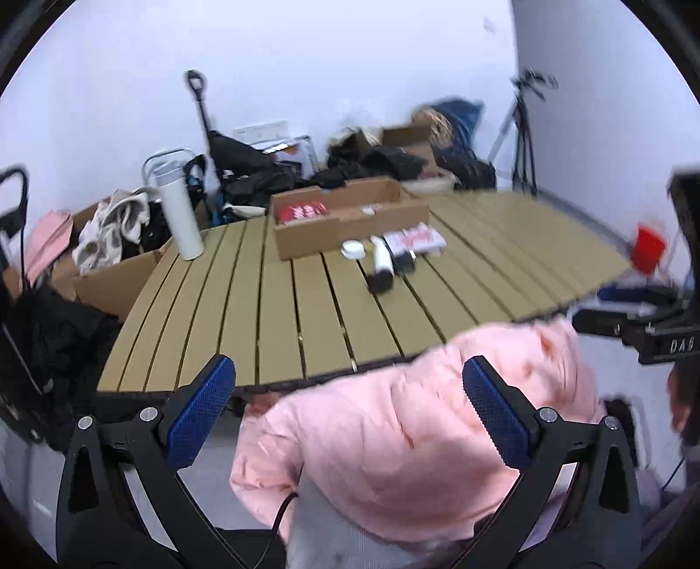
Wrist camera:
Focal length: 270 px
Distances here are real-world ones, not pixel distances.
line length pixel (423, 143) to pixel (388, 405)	89.0cm
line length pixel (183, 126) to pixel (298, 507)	126.1cm
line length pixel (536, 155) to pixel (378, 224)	242.3cm
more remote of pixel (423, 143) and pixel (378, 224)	pixel (423, 143)
